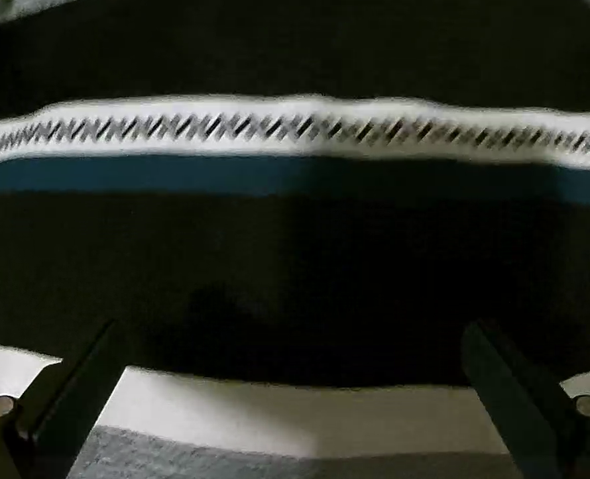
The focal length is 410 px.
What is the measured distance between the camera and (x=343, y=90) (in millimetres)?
158

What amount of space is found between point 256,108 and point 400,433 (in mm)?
148

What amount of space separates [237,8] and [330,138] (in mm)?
77

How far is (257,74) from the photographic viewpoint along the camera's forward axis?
0.160 metres

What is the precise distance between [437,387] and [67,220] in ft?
0.571

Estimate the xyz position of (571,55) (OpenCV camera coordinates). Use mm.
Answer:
(138, -87, 151)

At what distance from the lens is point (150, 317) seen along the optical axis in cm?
15.8

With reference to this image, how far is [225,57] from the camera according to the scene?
16.1cm

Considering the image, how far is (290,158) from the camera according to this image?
0.519 ft

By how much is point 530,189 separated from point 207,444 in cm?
17.4

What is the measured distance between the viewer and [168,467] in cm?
15.4

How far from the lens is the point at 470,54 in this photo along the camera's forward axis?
6.11 inches

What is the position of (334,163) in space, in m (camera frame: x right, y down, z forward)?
(0.016, -0.030, 0.157)

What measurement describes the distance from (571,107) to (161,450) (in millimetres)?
241

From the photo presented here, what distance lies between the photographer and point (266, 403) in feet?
0.512

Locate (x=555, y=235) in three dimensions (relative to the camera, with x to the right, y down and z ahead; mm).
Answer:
(113, 1, 150)

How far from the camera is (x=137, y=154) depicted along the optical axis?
0.161m
